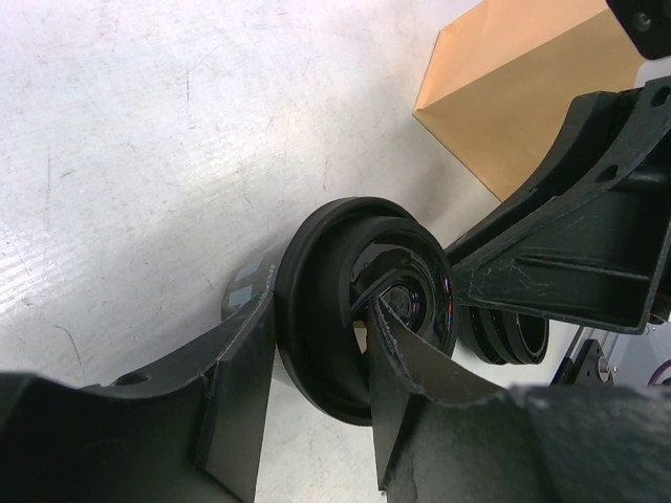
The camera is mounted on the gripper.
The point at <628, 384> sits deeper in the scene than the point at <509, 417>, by 50.1 centimetres.
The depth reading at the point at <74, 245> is 18.7 centimetres.
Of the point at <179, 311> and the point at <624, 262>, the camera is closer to the point at <624, 262>.
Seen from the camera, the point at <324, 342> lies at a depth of 13.3 centimetres.
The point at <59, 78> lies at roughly 19.1 centimetres from the camera.
